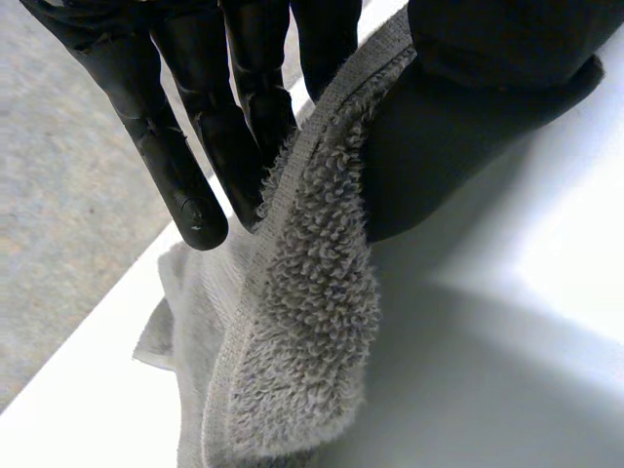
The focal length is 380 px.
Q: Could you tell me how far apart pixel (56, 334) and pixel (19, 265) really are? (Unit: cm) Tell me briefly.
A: roughly 11.9cm
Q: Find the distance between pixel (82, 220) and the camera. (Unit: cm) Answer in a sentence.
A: It's roughly 58.0cm from the lens.
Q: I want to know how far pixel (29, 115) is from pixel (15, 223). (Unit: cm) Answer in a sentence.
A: I get 15.3cm.
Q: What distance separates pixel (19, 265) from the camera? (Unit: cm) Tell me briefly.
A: Maybe 54.9cm.
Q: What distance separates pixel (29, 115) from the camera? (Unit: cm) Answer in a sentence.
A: It's about 52.7cm away.
